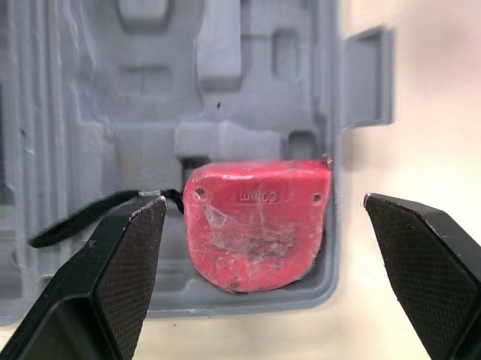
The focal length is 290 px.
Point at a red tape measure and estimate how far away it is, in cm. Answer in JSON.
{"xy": [255, 225], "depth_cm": 11.5}
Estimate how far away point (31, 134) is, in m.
0.117
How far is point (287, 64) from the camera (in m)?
0.134
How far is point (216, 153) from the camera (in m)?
0.128
